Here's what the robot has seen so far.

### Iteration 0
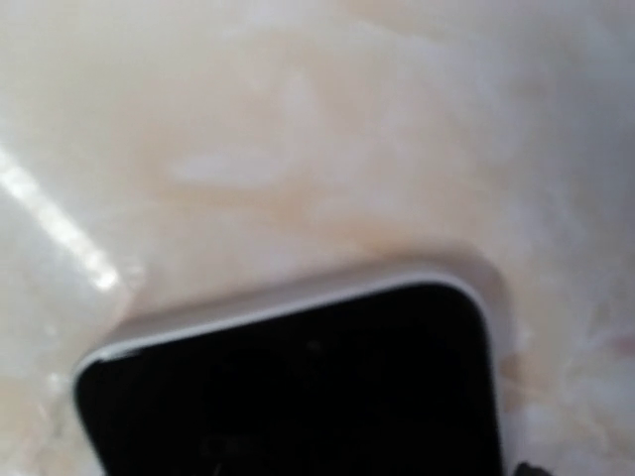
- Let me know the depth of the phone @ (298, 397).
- Roughly 8 centimetres

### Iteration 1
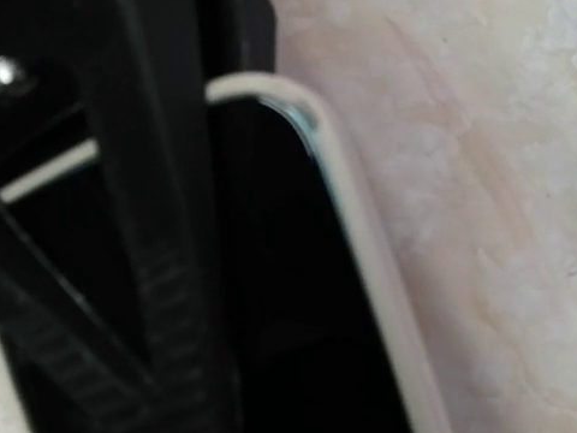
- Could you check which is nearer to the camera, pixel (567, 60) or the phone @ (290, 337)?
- The phone @ (290, 337)
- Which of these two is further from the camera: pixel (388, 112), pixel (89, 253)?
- Pixel (388, 112)

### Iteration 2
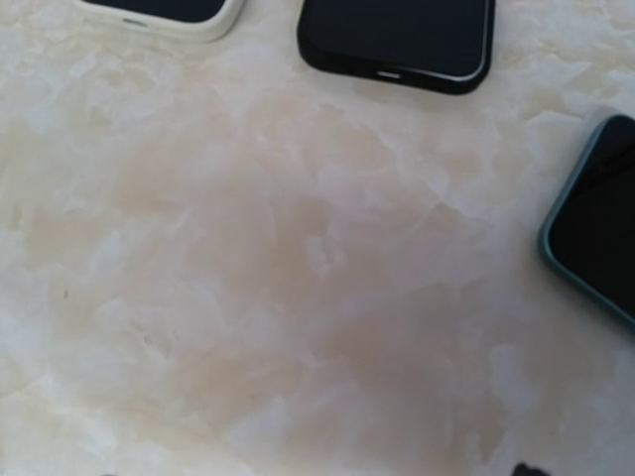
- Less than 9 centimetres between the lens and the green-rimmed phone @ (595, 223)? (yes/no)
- No
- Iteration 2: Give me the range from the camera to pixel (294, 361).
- Roughly 17 centimetres
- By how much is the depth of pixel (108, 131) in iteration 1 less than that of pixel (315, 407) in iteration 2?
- 9 centimetres
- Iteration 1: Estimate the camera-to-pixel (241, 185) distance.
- Roughly 9 centimetres
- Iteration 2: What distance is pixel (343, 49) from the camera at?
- Roughly 18 centimetres
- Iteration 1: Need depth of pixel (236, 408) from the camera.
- Roughly 9 centimetres
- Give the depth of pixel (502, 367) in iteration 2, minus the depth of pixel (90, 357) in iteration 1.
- 8 centimetres
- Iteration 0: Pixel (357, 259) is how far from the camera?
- Roughly 8 centimetres
